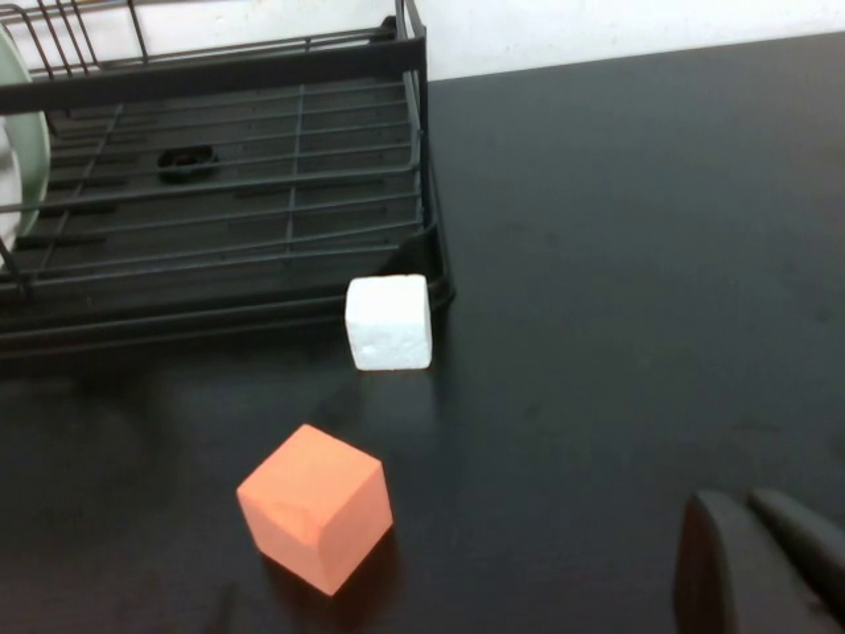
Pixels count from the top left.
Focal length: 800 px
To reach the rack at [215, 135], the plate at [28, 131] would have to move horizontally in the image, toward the right.
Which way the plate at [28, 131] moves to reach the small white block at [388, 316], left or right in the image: right.
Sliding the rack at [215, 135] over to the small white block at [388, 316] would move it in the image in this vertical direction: down.
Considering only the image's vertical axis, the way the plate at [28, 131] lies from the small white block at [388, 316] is up.
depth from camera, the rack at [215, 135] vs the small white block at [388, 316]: farther
